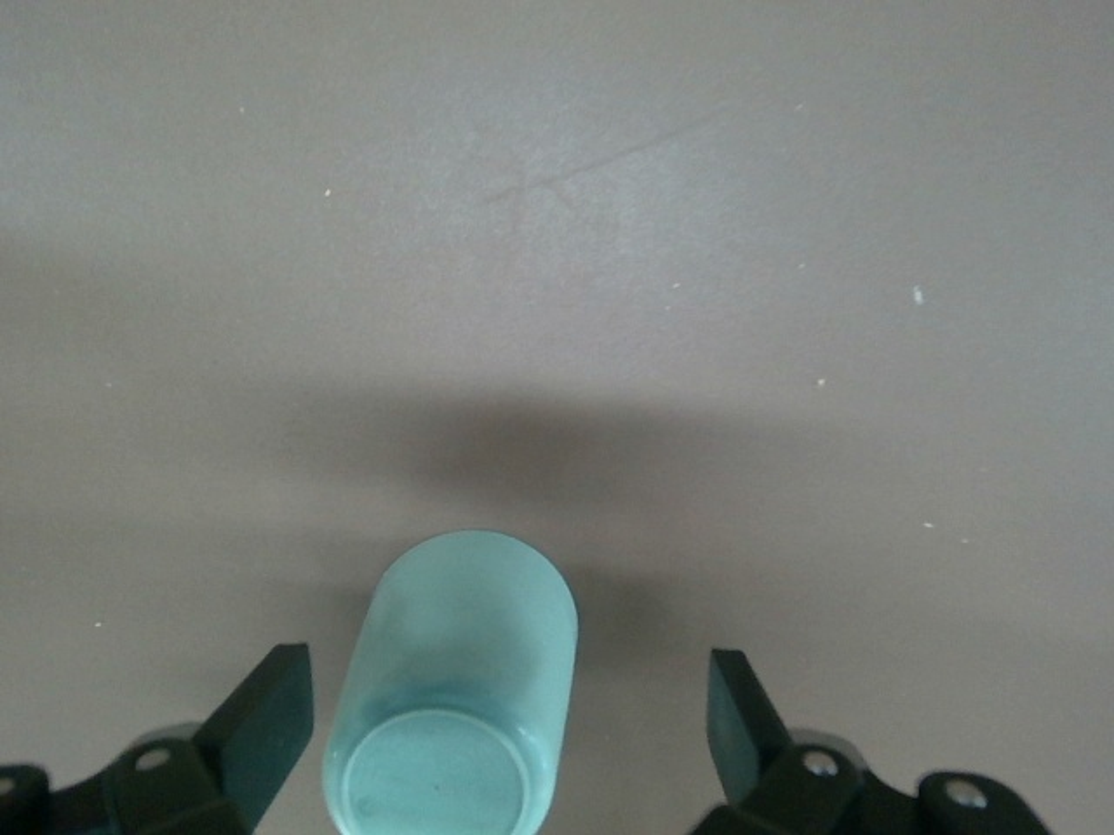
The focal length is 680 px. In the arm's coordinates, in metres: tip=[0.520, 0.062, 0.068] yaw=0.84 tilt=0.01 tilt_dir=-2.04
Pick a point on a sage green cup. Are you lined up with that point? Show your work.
Sage green cup: at (456, 686)
Spot straight below the gripper: (517, 665)
Gap right in the image: about -0.013 m
Gap up in the image: about 0.001 m
Image right, in the arm's axes = (cos(yaw), sin(yaw)) = (cos(0.84), sin(0.84)) = (0.667, 0.745)
Image up, in the arm's axes = (-sin(yaw), cos(yaw)) = (-0.745, 0.667)
Move = gap right * image right + gap up * image up = -0.013 * (0.667, 0.745) + 0.001 * (-0.745, 0.667) = (-0.009, -0.009) m
Goal = tip + move = (0.520, 0.062) + (-0.009, -0.009) = (0.511, 0.053) m
Length of the move = sqrt((-0.009)^2 + (-0.009)^2) = 0.013 m
Lined up (within 0.02 m)? 0.013 < 0.02, so yes
